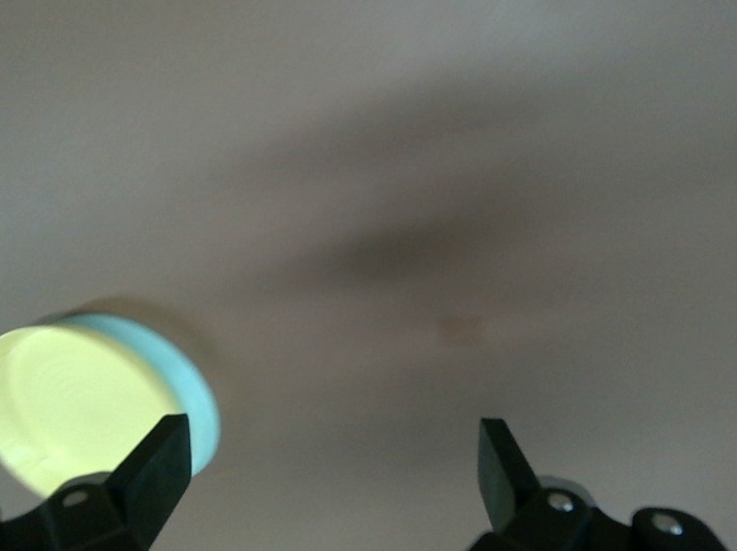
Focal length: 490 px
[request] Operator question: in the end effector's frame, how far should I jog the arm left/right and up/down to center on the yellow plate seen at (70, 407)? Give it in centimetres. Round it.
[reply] left by 24 cm, then down by 10 cm
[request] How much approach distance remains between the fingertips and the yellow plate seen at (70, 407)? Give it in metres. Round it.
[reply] 0.23 m
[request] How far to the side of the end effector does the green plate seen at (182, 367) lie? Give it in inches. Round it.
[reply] left by 5 in
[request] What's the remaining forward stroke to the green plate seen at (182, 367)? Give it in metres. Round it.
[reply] 0.22 m
